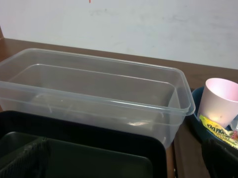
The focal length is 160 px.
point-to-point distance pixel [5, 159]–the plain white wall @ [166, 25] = 55.4 cm
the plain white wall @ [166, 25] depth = 52.3 cm
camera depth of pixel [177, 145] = 27.4 cm
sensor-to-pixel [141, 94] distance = 34.8 cm
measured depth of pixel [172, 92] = 31.7 cm
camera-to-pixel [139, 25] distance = 53.9 cm
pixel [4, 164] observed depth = 6.5 cm
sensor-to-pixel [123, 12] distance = 52.4 cm
